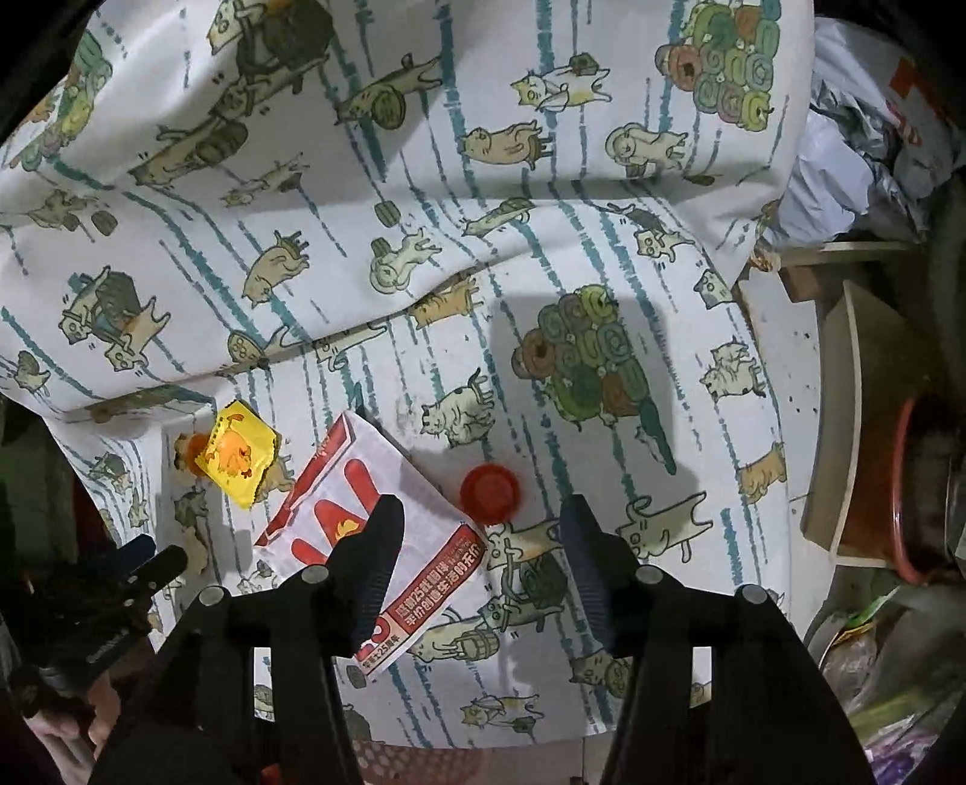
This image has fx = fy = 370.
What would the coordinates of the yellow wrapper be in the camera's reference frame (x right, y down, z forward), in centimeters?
(-16.5, 3.4, 20.8)
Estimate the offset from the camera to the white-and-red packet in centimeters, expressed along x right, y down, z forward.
(-8.7, 5.5, 19.6)
